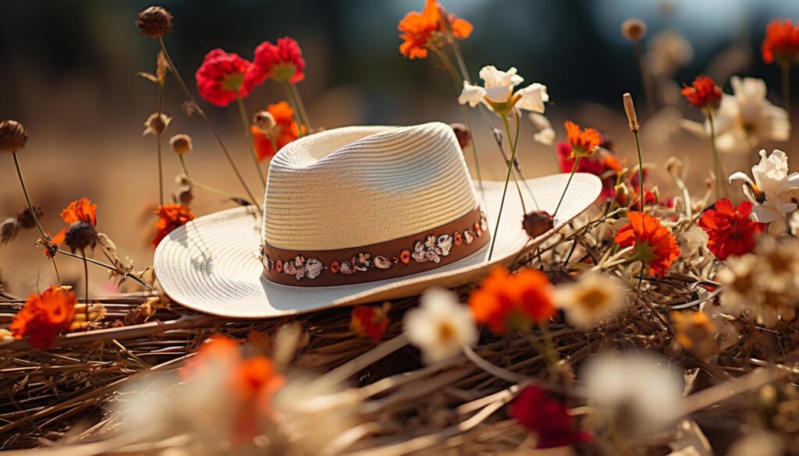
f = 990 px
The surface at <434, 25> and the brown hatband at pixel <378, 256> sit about 23.2 centimetres from each other.
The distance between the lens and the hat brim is 81.6 centimetres.
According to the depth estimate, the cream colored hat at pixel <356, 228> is 76.1 centimetres from the camera.
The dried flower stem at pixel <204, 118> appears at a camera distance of 94.1 centimetres.
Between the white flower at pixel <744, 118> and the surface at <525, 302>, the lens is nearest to the surface at <525, 302>.
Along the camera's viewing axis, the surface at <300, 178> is 77.3 centimetres out.
